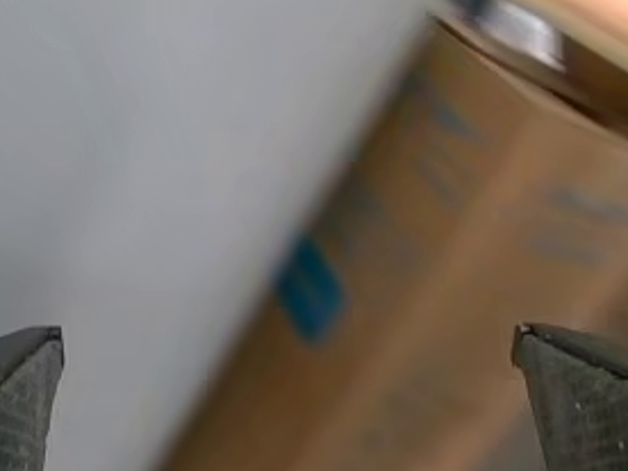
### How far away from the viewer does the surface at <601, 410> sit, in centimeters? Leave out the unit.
9.0

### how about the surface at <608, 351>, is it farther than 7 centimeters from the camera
Yes.

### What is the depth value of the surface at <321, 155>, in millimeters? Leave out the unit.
840

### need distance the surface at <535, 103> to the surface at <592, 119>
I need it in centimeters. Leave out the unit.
8.5

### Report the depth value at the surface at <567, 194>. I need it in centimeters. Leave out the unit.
98.9

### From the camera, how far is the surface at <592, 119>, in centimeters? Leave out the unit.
100.2

